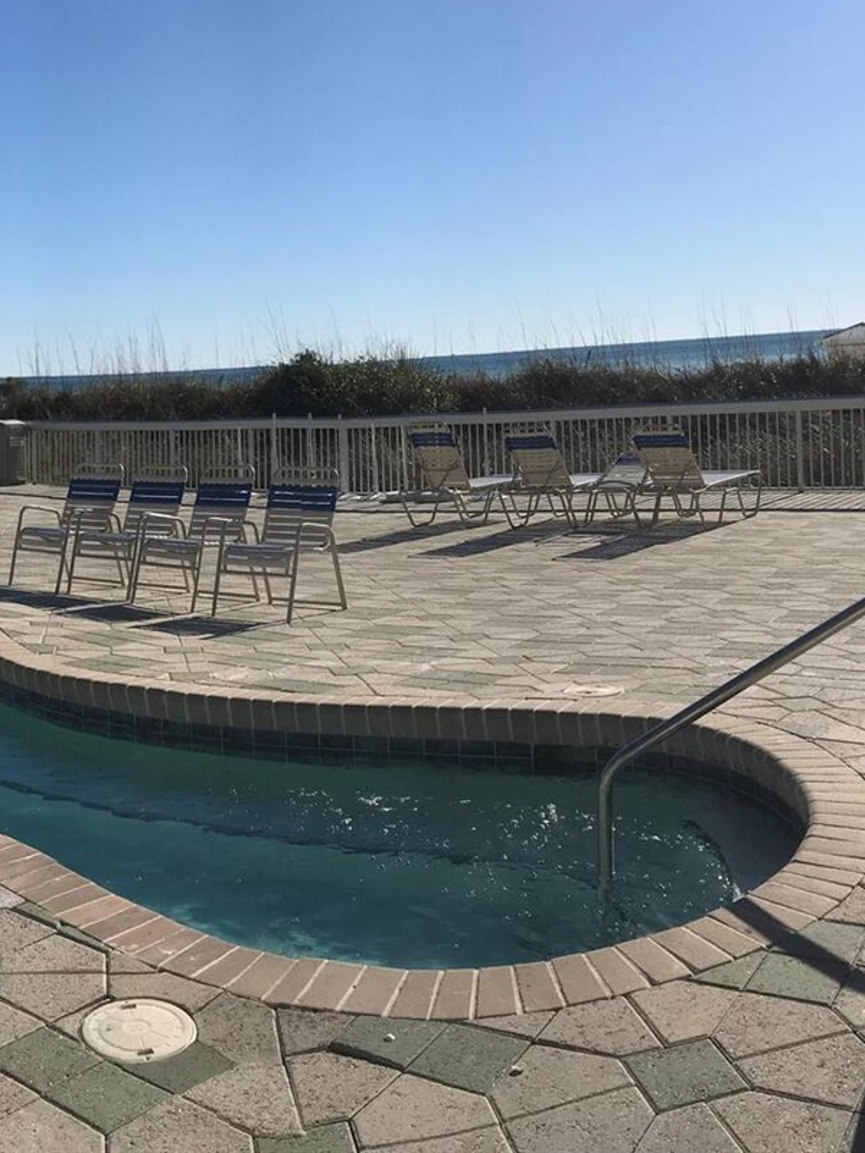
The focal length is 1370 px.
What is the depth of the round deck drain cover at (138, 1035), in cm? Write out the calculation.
Endpoints: (79, 1030), (198, 1030)
Physical span ≈ 25.6 cm
Apparent span = 198 − 79 = 119 px
Depth = focal length × physical span ÷ apparent span = 1370 × 25.6 ÷ 119 = 294.7 cm
